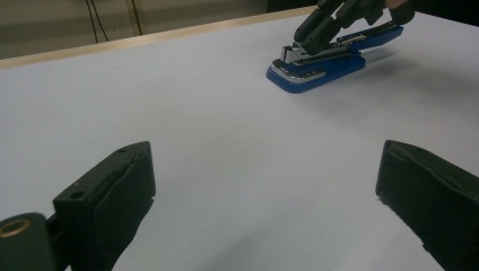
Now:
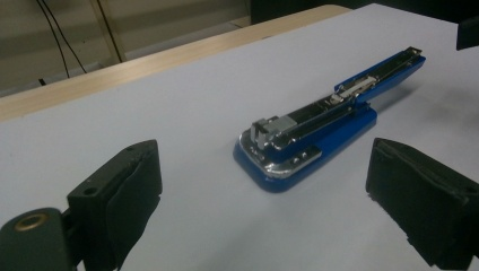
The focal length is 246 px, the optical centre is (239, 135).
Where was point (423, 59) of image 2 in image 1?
[401, 28]
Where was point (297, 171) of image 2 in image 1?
[309, 80]
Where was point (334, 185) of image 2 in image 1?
[332, 92]
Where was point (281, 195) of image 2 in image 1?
[298, 94]
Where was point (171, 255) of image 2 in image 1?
[232, 113]
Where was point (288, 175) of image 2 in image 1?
[303, 81]
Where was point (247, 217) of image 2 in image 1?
[277, 102]
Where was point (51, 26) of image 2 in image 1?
[90, 13]
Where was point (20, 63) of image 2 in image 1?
[60, 44]
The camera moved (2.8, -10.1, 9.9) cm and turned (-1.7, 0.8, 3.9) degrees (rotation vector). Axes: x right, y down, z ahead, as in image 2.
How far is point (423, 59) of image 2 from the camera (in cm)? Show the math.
In image 1: (401, 28)
Lens distortion: small
Without the rotation = (401, 28) rotated by (1.7, -0.8, -3.9) degrees = (390, 9)
Shift in y = 9 - 59 = -50 px
Pixels from centre = 9 - 135 = -126 px
Depth = (focal length × move down - pixels from centre × move ahead) / shift = (246 × (-10.1) - (-126) × 9.9) / (-50) = (-2484.6 - (-1247.4)) / (-50) = -1237.2 / (-50) = 24.7 cm
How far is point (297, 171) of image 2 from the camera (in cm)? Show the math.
In image 1: (309, 80)
Lens distortion: small
Without the rotation = (309, 80) rotated by (1.7, -0.8, -3.9) degrees = (302, 68)
Shift in y = 68 - 171 = -103 px
Pixels from centre = 68 - 135 = -67 px
Depth = (focal length × move down - pixels from centre × move ahead) / shift = (246 × (-10.1) - (-67) × 9.9) / (-103) = (-2484.6 - (-663.3)) / (-103) = -1821.3 / (-103) = 17.7 cm
